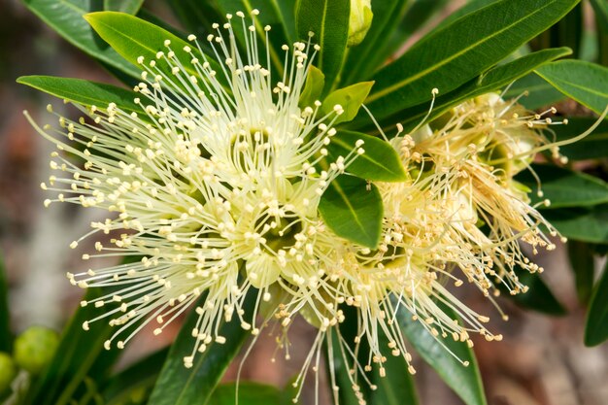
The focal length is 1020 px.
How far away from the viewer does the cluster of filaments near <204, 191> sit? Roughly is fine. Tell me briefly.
7 inches or so.
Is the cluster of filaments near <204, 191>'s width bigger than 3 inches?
no
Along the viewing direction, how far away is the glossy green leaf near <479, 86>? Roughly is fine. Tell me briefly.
Looks like 7 inches.
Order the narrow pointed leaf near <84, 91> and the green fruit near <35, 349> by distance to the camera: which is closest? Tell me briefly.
The narrow pointed leaf.
